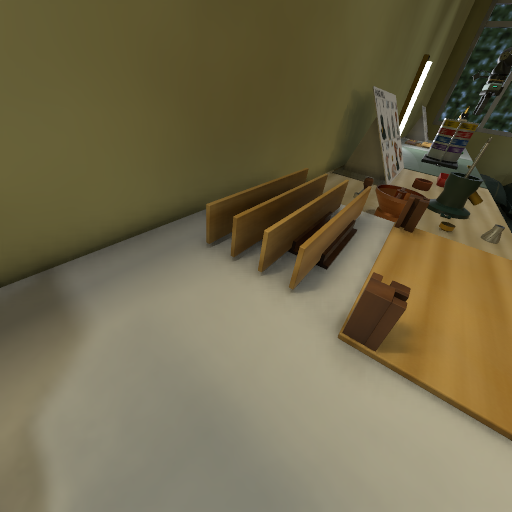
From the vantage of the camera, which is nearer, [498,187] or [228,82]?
[228,82]

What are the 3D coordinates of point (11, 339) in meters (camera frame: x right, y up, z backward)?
(-0.189, -0.065, -0.182)

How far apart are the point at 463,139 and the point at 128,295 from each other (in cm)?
166.5

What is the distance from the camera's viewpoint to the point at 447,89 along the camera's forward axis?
9.302 feet

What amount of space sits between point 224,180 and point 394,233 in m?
0.31

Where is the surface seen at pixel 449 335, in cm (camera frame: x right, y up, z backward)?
(18.8, -7.7, -22.9)

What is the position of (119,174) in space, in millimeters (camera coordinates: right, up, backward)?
(-158, 94, -272)

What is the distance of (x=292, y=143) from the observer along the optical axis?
1.877 ft

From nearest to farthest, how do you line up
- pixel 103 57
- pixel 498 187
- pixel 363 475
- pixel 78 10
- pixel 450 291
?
pixel 363 475, pixel 78 10, pixel 103 57, pixel 450 291, pixel 498 187

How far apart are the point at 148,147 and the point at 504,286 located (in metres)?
0.49

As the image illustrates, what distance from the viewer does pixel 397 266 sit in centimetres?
31.8

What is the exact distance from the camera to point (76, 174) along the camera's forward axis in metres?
0.24

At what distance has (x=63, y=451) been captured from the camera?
0.13m

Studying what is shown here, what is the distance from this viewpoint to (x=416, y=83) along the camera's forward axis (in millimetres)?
1519

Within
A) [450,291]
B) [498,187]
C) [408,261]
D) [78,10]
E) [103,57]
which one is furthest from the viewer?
[498,187]

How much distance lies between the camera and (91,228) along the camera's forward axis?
0.27 meters

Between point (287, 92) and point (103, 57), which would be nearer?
point (103, 57)

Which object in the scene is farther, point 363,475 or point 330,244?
point 330,244

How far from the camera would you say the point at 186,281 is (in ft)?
0.84

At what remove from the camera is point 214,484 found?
0.13 metres

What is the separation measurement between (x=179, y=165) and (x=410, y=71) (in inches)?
65.89

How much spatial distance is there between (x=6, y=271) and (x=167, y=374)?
0.19 metres

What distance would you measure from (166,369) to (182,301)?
0.227 ft
